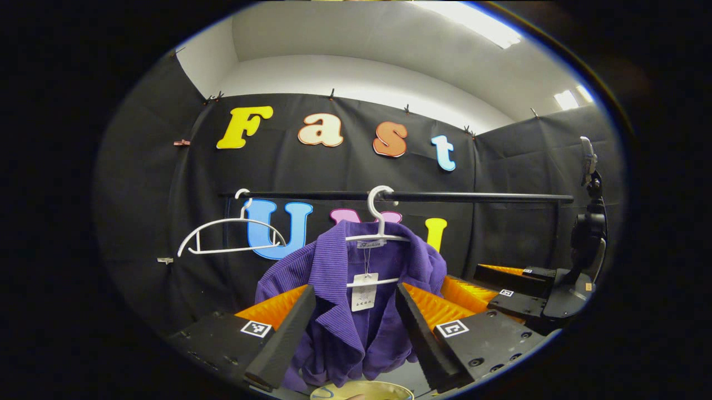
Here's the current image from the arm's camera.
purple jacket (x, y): column 356, row 311
